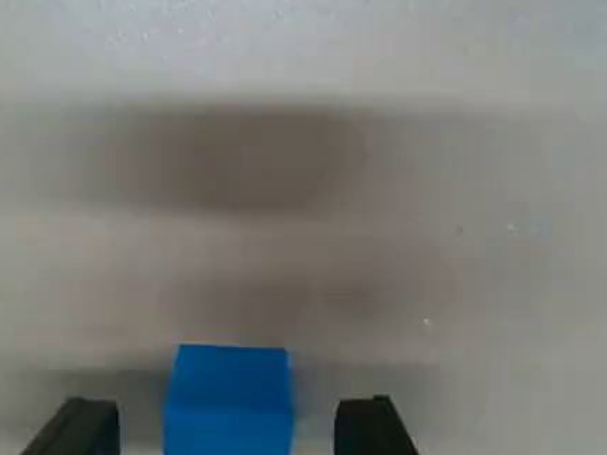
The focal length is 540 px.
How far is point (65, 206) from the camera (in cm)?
15.7
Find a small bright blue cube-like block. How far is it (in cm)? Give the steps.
Position in the image: (228, 409)
Opposite edges: (165, 427), (291, 434)
Size in pixels = √((291 - 165)² + (434 - 427)²) = 126 px
Physical size ≈ 3.4 cm
Distance = focal length · physical size / size in pixels = 540 · 3.4 / 126 = 14.6 cm
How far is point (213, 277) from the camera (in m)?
0.166
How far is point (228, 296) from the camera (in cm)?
16.8
